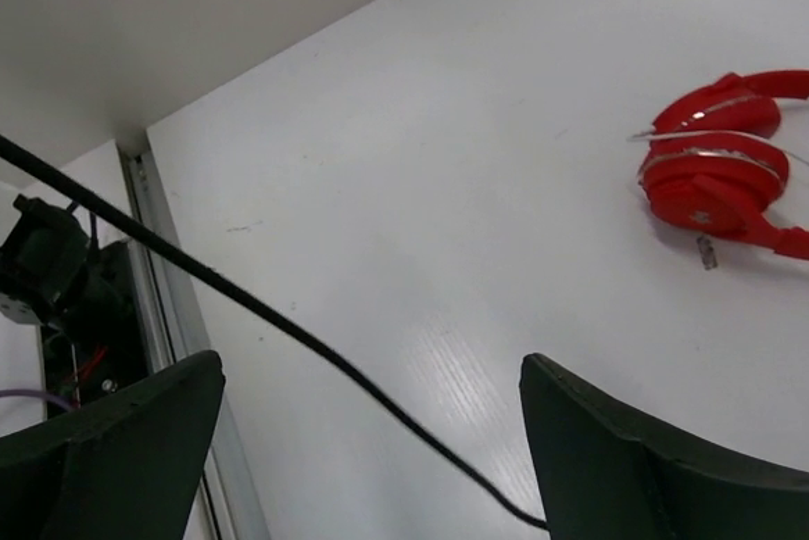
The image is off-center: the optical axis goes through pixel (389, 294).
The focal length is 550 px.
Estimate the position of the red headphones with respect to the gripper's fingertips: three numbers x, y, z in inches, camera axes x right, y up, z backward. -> [8.6, 3.7, -8.4]
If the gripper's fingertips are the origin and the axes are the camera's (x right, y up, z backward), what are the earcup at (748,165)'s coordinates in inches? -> [9.6, 4.1, -8.1]
